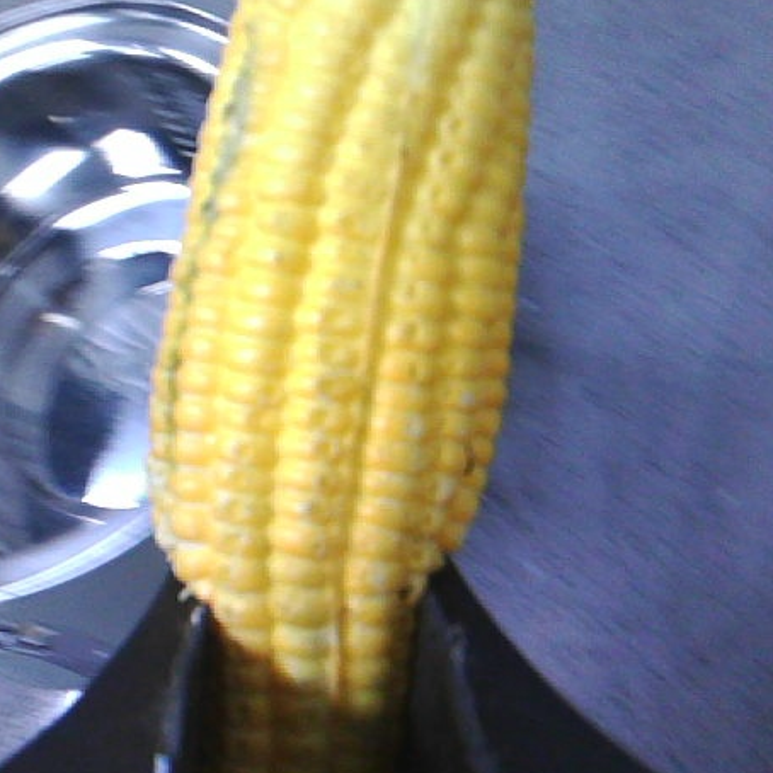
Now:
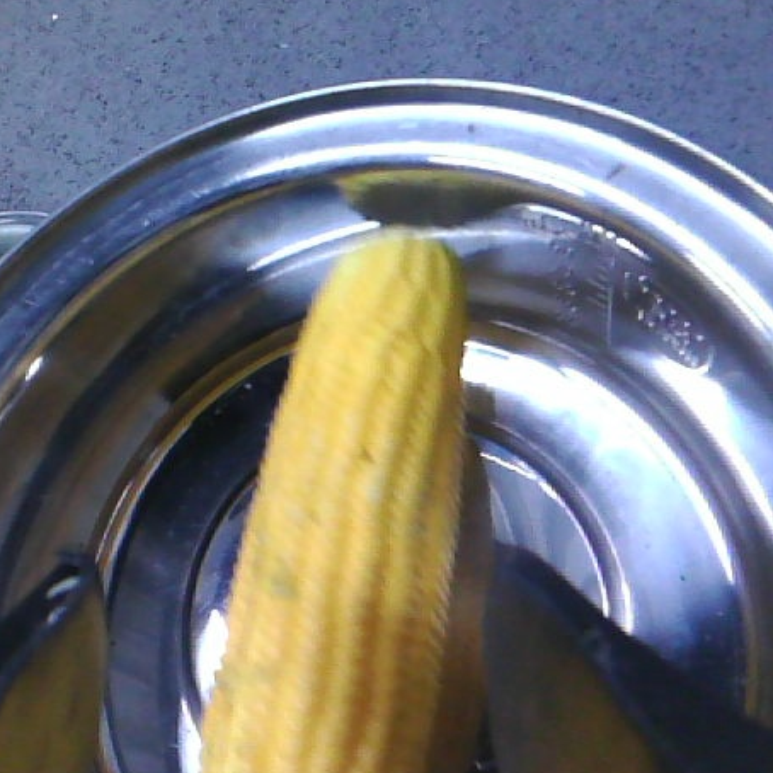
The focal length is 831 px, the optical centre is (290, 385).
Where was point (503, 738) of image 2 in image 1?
on the gripper
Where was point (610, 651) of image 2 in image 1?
on the gripper
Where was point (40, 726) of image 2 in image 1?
on the gripper
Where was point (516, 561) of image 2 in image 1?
on the gripper
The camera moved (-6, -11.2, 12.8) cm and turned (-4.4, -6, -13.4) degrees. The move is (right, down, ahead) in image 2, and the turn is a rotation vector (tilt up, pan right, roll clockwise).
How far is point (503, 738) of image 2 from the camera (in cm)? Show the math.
In image 1: it moves with the camera, so can't triangulate
Depth by eye ≈ 10.2 cm
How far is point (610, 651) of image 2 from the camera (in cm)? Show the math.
In image 1: it moves with the camera, so can't triangulate
Depth by eye ≈ 8.5 cm
